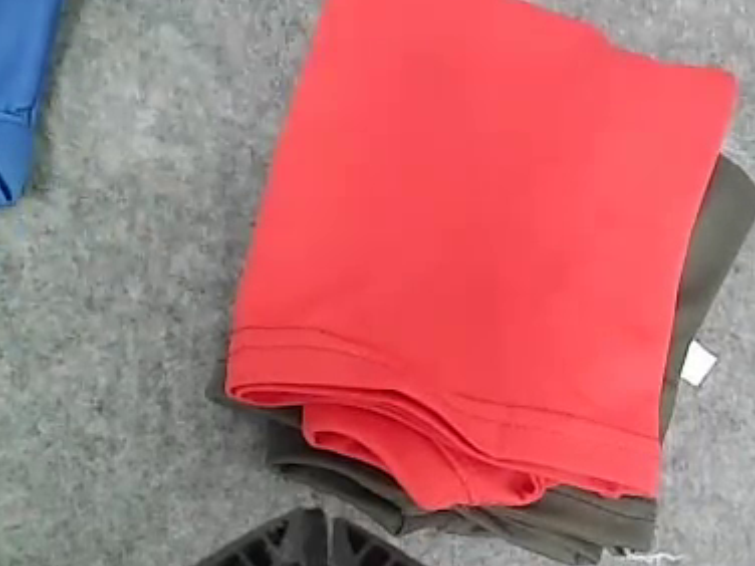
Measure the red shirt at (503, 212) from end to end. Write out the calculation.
Real span ≈ 18.6 cm
Opposite edges: (400, 532), (567, 18)
Span in pixels = sqrt((567 - 400)^2 + (532 - 18)^2) = 540 px
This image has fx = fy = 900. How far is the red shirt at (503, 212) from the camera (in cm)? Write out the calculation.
Depth = focal length * real span / span in pixels = 900 * 18.6 / 540 = 31.0 cm
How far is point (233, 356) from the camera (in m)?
0.267
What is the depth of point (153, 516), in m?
0.289
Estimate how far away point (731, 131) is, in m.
0.382
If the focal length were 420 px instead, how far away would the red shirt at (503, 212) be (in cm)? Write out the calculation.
Depth = focal length * real span / span in pixels = 420 * 18.6 / 540 = 14.5 cm
